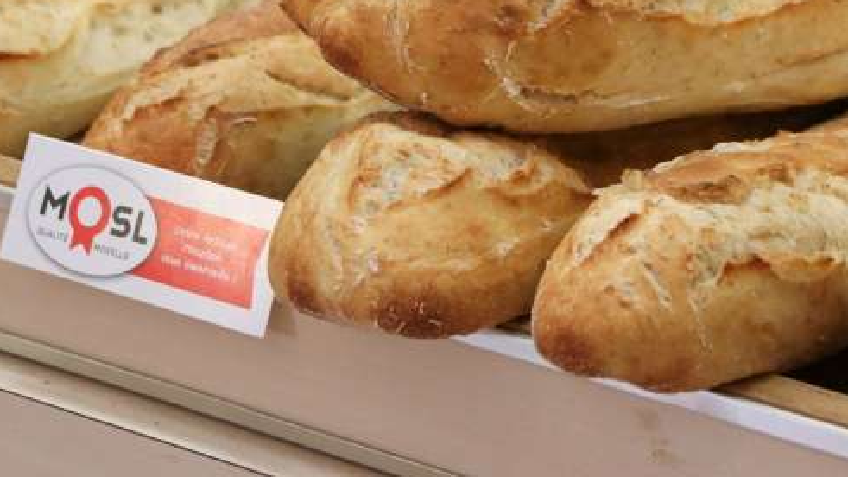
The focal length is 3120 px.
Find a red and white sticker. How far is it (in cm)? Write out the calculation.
Position in the image: (144, 232)
Opposite edges: (16, 194), (265, 273)
Apparent size = sqrt((265 - 16)^2 + (273 - 194)^2) = 261 px
True size ≈ 8.0 cm
Distance = focal length * true size / apparent size = 3120 * 8.0 / 261 = 95.6 cm
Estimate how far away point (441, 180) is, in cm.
89.8
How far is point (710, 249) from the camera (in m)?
0.86
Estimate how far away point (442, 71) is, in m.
0.90
